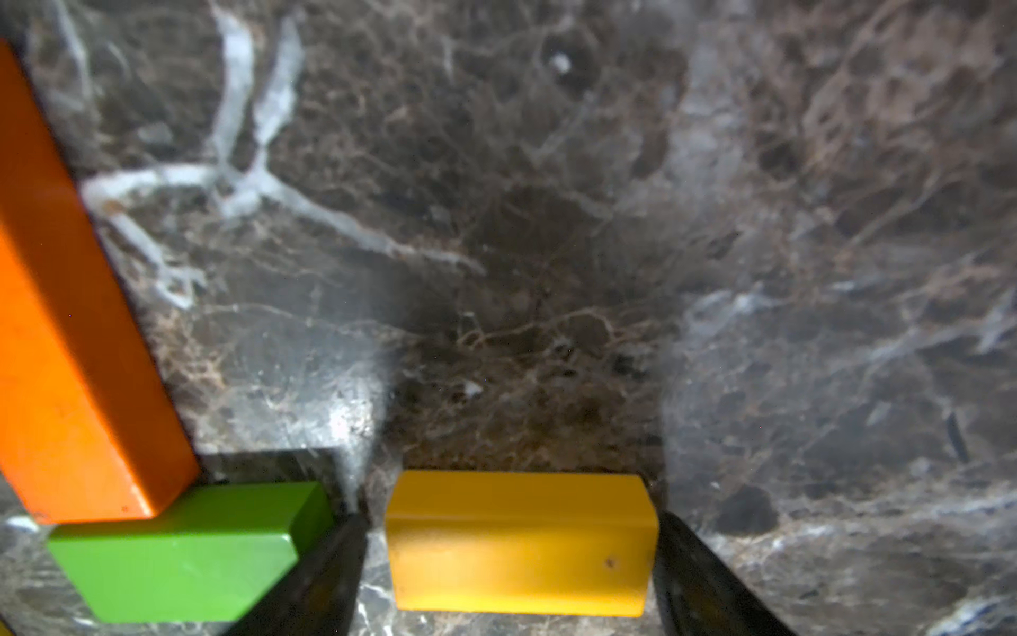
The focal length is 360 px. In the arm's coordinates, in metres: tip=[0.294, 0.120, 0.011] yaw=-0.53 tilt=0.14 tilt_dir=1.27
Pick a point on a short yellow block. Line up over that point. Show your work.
Short yellow block: pixel (517, 542)
Where the gripper would land: (506, 527)
Offset right in the image: about 0.002 m
Offset up in the image: about 0.010 m (measured in the arm's xy plane; from this camera angle, the point appears below the landing spot)
Image right, in the arm's axes = (cos(yaw), sin(yaw)) = (cos(-0.53), sin(-0.53)) = (0.863, -0.506)
Image up, in the arm's axes = (-sin(yaw), cos(yaw)) = (0.506, 0.863)
Move = offset right * image right + offset up * image up = 0.002 * (0.863, -0.506) + 0.010 * (0.506, 0.863) = (0.007, 0.008) m
Goal = tip + move = (0.294, 0.120) + (0.007, 0.008) = (0.301, 0.128) m
Length of the move = sqrt(0.007^2 + 0.008^2) = 0.011 m
Already lined up (within 0.02 m)? 0.011 < 0.02, so yes
